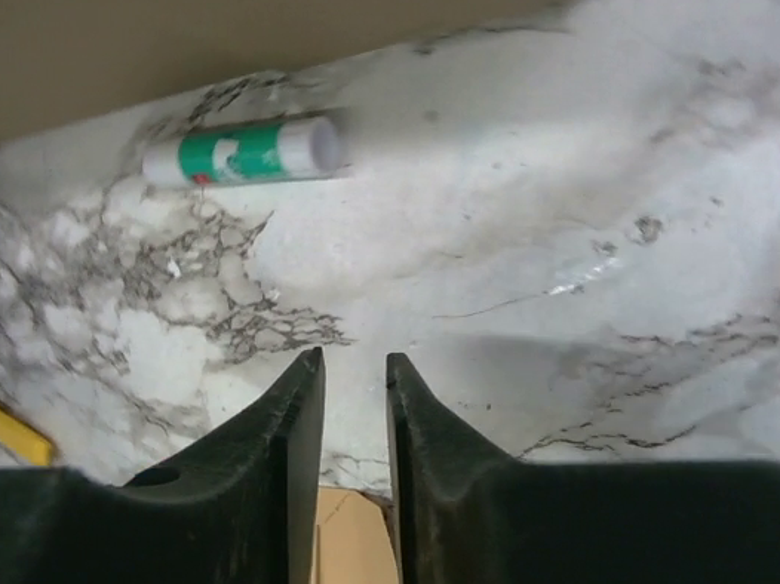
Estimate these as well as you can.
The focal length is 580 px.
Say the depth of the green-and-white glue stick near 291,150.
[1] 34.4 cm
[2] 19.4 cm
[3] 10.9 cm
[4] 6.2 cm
2
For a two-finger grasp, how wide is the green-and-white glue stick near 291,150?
1.9 cm
